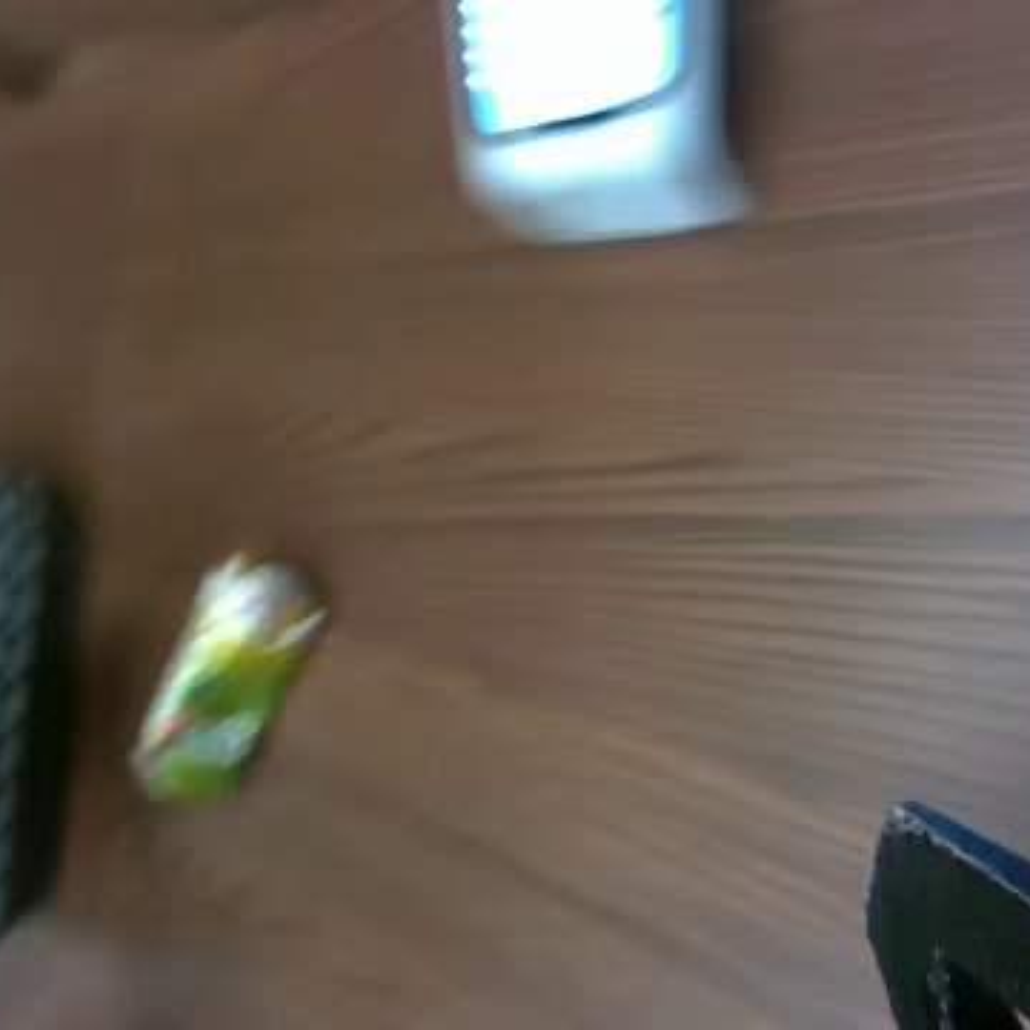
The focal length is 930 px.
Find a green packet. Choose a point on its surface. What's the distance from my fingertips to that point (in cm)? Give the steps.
Where the fingertips would meet: pixel (412, 852), depth ≈ 9.5 cm
Green packet: pixel (256, 625), depth ≈ 49.3 cm
Forward = object depth - fingertip depth = 49.3 - 9.5 = 39.8 cm
Right of the fingertips ≈ -8.4 cm
Down from the fingertips ≈ 2.6 cm
Distance = sqrt(forward^2 + right^2 + down^2) = sqrt(39.8^2 + (-8.4)^2 + 2.6^2) = 40.8 cm
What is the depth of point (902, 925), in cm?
8.9
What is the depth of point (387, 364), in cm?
50.0
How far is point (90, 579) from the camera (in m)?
0.690
